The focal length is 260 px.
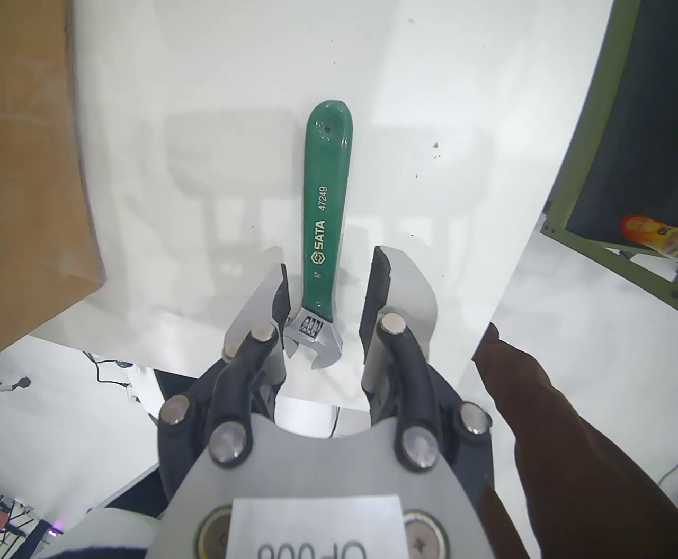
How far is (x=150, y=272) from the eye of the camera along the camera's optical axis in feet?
0.61

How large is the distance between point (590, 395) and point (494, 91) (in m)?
1.34

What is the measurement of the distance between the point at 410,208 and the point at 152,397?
824 mm

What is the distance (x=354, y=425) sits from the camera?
1.11 m

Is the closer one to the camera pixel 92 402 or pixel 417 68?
pixel 417 68

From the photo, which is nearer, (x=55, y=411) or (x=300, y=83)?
(x=300, y=83)

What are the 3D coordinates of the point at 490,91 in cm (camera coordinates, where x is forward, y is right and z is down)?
(11.2, 7.9, -8.6)

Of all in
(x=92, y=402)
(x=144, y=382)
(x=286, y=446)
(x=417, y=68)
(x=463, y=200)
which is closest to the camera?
(x=286, y=446)

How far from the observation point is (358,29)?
0.11m

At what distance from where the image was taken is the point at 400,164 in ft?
0.44

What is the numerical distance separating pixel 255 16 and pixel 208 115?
53 millimetres

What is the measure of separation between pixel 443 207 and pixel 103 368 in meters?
1.68

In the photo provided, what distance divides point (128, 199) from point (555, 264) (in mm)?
1006

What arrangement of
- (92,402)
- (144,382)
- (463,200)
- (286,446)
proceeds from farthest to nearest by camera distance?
(92,402)
(144,382)
(463,200)
(286,446)

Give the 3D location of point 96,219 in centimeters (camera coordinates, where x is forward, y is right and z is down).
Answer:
(17.5, -16.2, -3.7)

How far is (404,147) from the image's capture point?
12.9 cm

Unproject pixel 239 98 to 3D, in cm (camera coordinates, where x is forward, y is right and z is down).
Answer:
(13.1, -4.5, -9.2)

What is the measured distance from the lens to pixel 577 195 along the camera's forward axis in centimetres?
51.3

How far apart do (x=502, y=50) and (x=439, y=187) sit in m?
0.07

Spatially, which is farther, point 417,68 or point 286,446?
point 417,68

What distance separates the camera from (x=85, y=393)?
53.04 inches

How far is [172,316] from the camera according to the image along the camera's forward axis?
0.20m

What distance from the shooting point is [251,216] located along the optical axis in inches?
6.24
